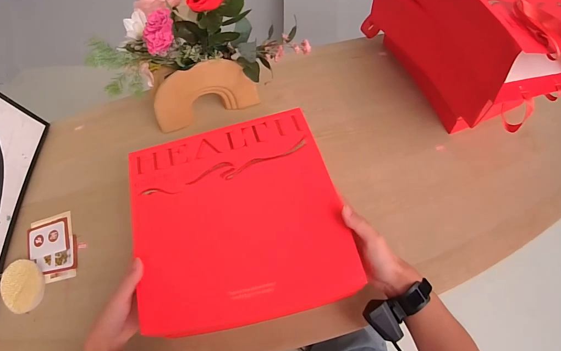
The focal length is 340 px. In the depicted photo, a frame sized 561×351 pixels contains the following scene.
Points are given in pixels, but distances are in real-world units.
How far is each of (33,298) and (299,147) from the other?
1.802 ft

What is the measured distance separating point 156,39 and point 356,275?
0.424 metres

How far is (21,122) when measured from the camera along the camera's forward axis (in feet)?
1.905

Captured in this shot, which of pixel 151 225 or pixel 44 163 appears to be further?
pixel 44 163

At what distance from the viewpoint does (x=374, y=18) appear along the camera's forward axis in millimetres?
662

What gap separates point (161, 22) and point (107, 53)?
4.76 inches

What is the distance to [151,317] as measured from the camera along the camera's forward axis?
1.244 ft

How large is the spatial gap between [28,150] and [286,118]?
566 mm

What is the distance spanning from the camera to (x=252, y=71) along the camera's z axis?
0.561 metres

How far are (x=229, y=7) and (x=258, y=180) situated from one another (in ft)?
0.795

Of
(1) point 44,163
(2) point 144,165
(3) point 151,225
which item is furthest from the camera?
(1) point 44,163

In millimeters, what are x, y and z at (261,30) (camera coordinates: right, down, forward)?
(-60, -626, 1378)

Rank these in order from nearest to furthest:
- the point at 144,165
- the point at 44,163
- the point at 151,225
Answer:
the point at 151,225, the point at 144,165, the point at 44,163

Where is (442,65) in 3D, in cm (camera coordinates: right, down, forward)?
(30.1, -18.4, 53.5)

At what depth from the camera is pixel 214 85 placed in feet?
1.975

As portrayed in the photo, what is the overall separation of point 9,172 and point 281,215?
0.574 metres

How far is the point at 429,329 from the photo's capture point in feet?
1.300

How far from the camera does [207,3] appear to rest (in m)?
0.361

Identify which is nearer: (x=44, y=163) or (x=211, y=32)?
(x=211, y=32)

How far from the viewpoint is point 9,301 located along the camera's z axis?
17.98 inches

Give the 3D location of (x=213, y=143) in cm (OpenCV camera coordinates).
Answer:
(-10.2, -5.0, 51.0)

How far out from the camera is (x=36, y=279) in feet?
1.611
